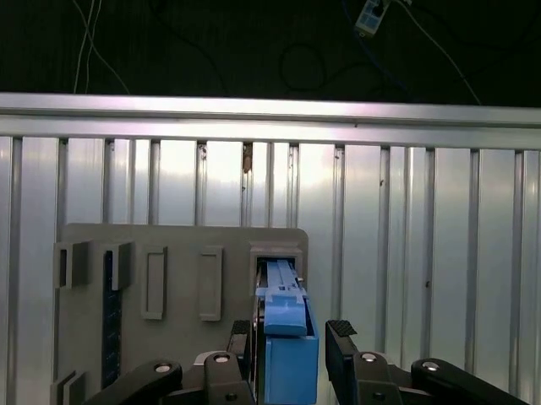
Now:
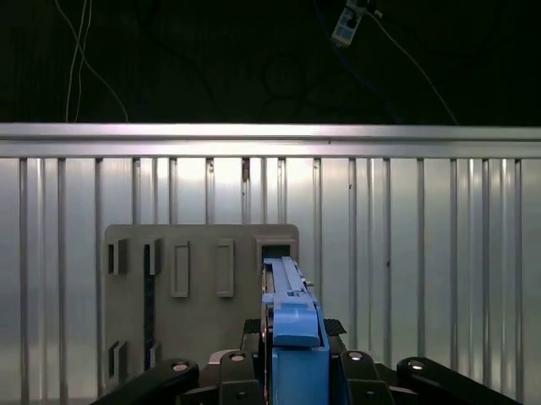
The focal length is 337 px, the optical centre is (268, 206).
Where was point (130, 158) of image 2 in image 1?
[102, 139]
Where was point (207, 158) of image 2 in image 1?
[199, 141]
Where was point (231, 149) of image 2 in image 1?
[229, 131]
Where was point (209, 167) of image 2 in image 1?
[201, 153]
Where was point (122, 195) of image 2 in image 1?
[91, 186]
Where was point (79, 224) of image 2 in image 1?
[37, 221]
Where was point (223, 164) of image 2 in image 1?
[219, 150]
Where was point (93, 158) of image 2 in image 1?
[56, 137]
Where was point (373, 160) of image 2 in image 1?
[412, 150]
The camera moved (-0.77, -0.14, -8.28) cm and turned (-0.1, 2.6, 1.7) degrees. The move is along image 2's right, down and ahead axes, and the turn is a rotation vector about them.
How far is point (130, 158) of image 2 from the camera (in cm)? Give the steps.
Same point in image 1: (102, 139)
Lens distortion: small
With the camera's turn undone = (102, 139) rotated by (0.1, -2.6, -1.7) degrees = (80, 142)
Disparity in x = 80 - 130 = -50 px
Pixels from centre = 80 - 268 = -188 px
Depth = (focal length · move right - pixels from centre · move ahead) / disparity = (337 · (-0.77) - (-188) · (-8.28)) / (-50) = (-259.49 - 1556.64) / (-50) = -1816.13 / (-50) = 36.3 cm
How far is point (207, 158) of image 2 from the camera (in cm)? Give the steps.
Same point in image 1: (199, 141)
Lens distortion: small
With the camera's turn undone = (199, 141) rotated by (0.1, -2.6, -1.7) degrees = (181, 142)
Disparity in x = 181 - 207 = -26 px
Pixels from centre = 181 - 268 = -87 px
Depth = (focal length · move right - pixels from centre · move ahead) / disparity = (337 · (-0.77) - (-87) · (-8.28)) / (-26) = (-259.49 - 720.36) / (-26) = -979.85 / (-26) = 37.7 cm
